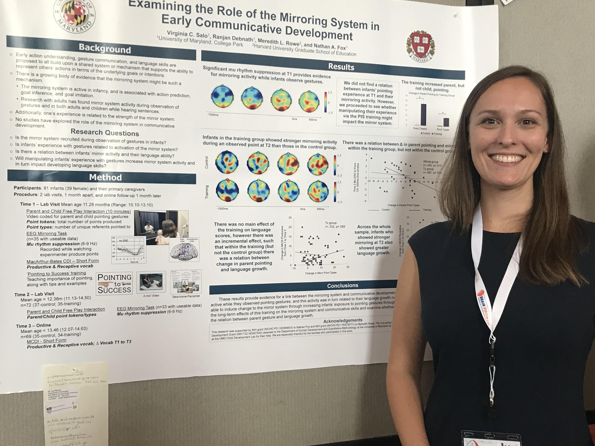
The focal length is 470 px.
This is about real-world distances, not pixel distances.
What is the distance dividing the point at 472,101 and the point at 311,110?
0.36 metres

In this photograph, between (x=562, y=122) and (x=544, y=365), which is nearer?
(x=544, y=365)

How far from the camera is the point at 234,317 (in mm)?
1071

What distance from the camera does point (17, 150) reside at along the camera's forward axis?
3.06 ft

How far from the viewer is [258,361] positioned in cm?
109

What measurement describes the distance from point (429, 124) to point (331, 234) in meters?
0.39

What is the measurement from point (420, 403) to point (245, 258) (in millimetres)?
501

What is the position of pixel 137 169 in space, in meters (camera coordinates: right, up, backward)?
(-0.35, 0.12, -1.00)

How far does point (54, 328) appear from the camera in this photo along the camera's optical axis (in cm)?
96

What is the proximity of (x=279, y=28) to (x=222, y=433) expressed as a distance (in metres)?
0.96

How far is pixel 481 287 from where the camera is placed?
3.06 feet

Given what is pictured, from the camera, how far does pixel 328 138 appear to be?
114cm

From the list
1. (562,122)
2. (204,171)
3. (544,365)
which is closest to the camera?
(544,365)

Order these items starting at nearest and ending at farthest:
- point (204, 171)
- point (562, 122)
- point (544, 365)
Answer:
point (544, 365)
point (204, 171)
point (562, 122)

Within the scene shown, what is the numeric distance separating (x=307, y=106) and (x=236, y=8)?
275mm

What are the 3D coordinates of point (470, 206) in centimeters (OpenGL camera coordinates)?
(38, 3, -104)

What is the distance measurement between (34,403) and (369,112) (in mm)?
1006

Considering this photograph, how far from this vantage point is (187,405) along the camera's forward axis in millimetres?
1053

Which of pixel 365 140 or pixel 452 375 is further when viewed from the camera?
pixel 365 140

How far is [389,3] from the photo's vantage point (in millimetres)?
1176

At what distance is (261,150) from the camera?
1.09m

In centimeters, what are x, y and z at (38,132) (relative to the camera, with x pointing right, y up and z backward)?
(-54, 19, -95)
